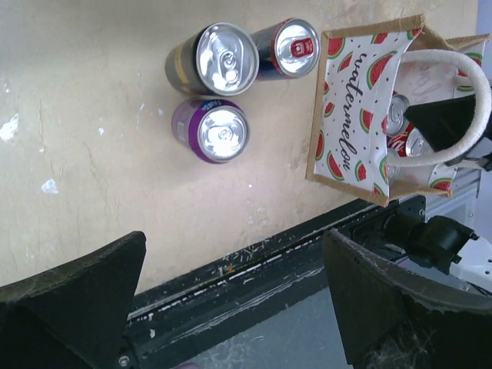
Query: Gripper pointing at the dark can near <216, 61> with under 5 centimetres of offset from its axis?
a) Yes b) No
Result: a
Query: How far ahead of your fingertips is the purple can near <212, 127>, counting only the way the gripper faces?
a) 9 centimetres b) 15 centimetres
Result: b
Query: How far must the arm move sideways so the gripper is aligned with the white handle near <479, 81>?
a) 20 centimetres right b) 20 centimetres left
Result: a
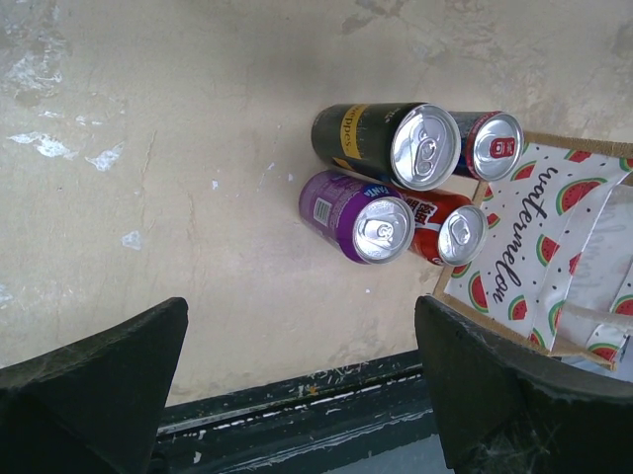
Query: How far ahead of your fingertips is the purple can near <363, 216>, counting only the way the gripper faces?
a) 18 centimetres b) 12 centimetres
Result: b
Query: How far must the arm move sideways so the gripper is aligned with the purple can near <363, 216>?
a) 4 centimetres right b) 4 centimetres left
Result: a
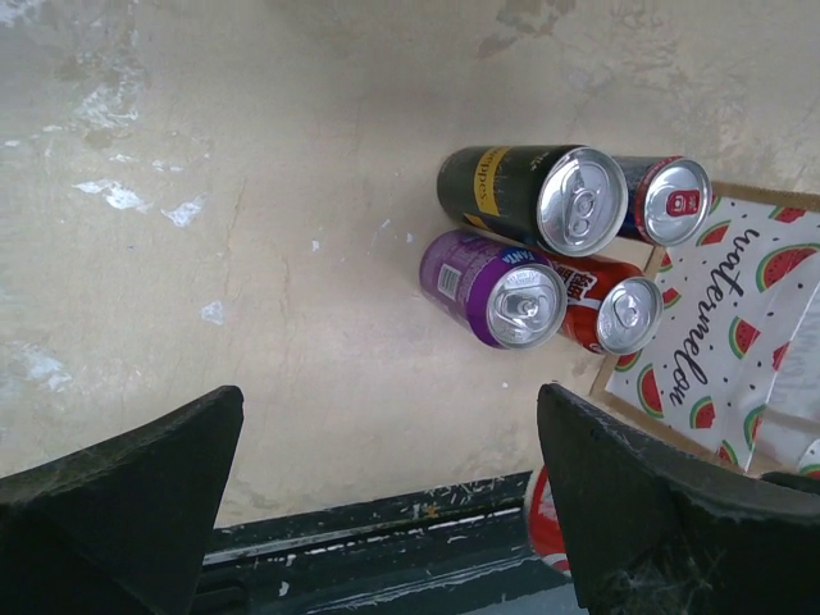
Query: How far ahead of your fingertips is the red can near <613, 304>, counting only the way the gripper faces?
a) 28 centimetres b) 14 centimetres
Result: b
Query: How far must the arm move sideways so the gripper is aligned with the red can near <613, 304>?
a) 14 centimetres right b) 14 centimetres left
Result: a
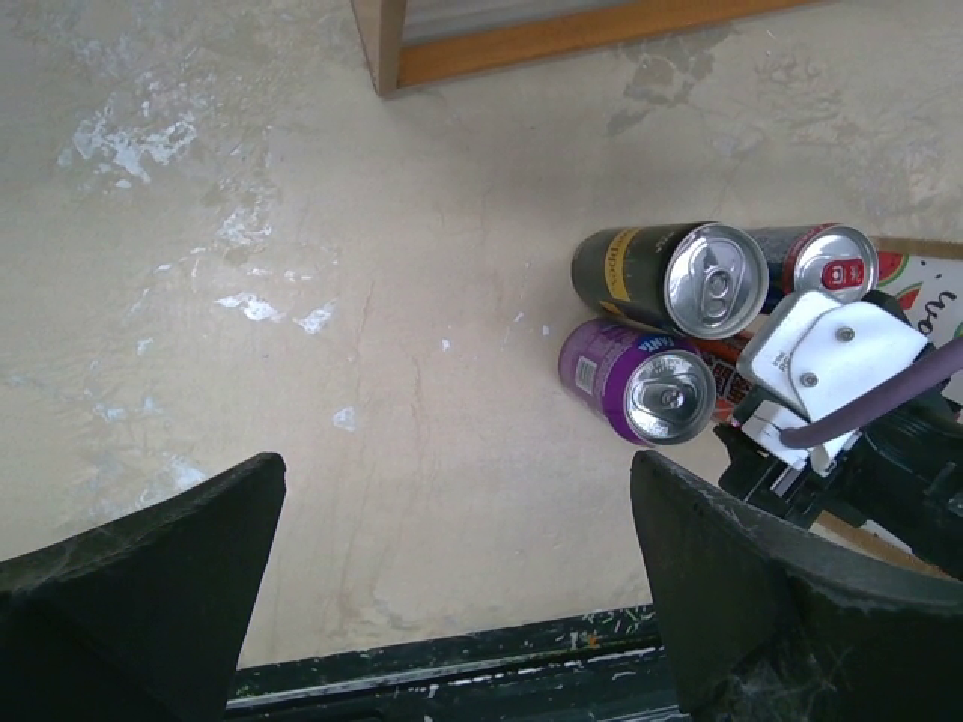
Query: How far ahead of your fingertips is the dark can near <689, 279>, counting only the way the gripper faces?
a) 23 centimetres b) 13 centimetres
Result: b
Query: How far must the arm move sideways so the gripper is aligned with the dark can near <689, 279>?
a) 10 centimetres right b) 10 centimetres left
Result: a
